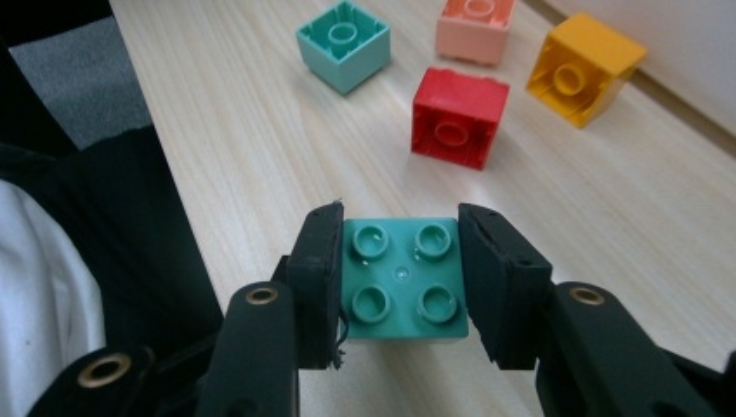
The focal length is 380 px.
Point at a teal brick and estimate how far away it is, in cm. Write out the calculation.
Pixel: (344, 39)
Edges: (311, 69), (381, 21)
Size in the image = sqrt((381 - 311)^2 + (69 - 21)^2) = 85 px
Physical size: about 3.9 cm
Depth = focal length * physical size / size in the image = 380 * 3.9 / 85 = 17.4 cm
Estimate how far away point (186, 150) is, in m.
0.17
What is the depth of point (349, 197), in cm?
15.6
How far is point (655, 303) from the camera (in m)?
0.13
